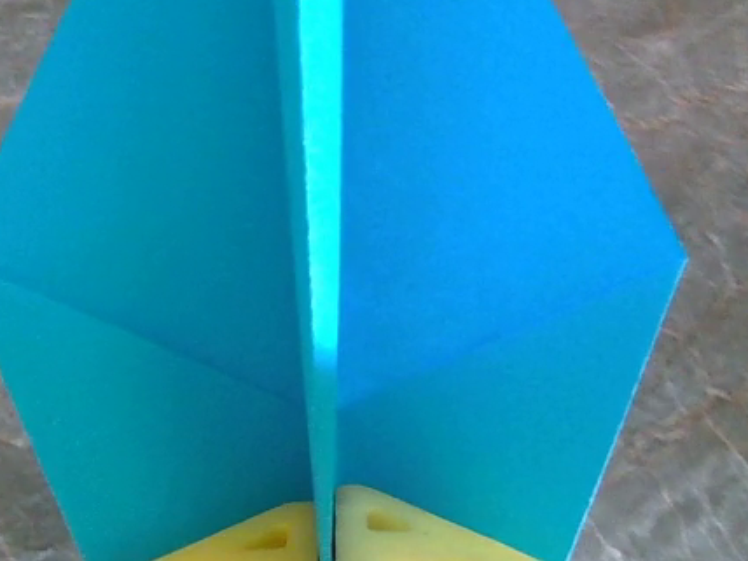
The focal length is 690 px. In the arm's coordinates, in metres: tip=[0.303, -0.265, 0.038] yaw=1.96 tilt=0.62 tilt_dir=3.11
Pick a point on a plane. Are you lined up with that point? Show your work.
Plane: pixel (477, 200)
Going straight down, the gripper lands at: (297, 490)
Gap right in the image ≈ 0.010 m
Gap up in the image ≈ 0.040 m
Image right, in the arm's axes = (cos(yaw), sin(yaw)) = (cos(1.96), sin(1.96)) = (-0.379, 0.925)
Image up, in the arm's axes = (-sin(yaw), cos(yaw)) = (-0.925, -0.379)
Move = gap right × image right + gap up × image up = 0.010 × (-0.379, 0.925) + 0.040 × (-0.925, -0.379) = (-0.041, -0.006) m
Target = tip + move = (0.303, -0.265) + (-0.041, -0.006) = (0.262, -0.271) m
Length of the move = √((-0.041)² + (-0.006)²) = 0.041 m
Lined up (within 0.02 m)? 0.041 ≥ 0.02, so no
